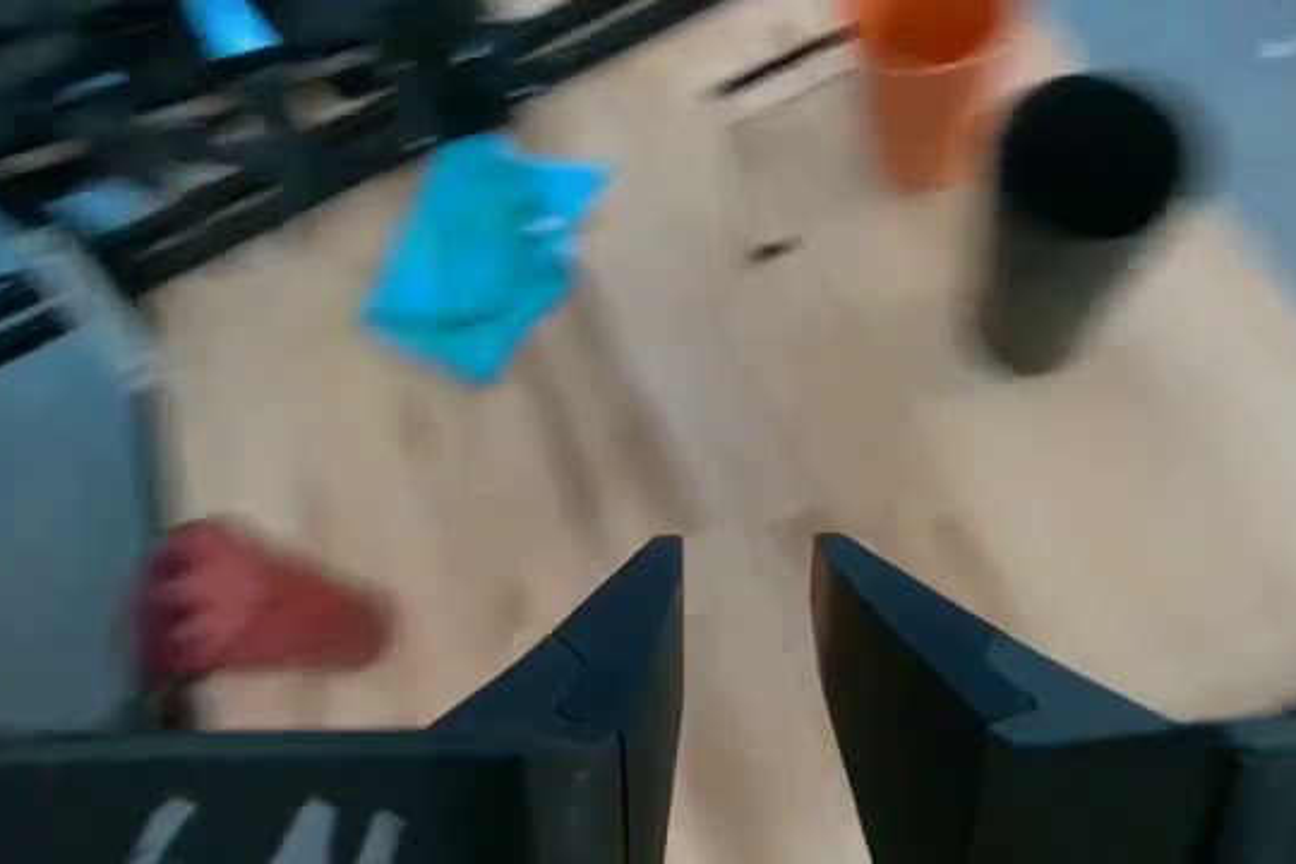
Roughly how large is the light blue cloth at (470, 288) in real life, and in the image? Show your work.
Actual size ~ 20.2 cm
Endpoints: (438, 365), (527, 157)
Apparent size = sqrt((527 - 438)**2 + (365 - 157)**2) = 226 px
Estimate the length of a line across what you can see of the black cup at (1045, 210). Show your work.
Actual size ~ 5.6 cm
Endpoints: (996, 177), (1128, 266)
Apparent size = sqrt((1128 - 996)**2 + (266 - 177)**2) = 159 px
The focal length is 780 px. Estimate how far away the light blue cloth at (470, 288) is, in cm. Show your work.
Distance = focal length * actual size / apparent size = 780 * 20.2 / 226 = 69.7 cm
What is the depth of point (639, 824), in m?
0.066
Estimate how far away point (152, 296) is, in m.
0.752
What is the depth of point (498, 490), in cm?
59.7
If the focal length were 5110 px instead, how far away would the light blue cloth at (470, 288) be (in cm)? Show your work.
Distance = focal length * actual size / apparent size = 5110 * 20.2 / 226 = 456.7 cm
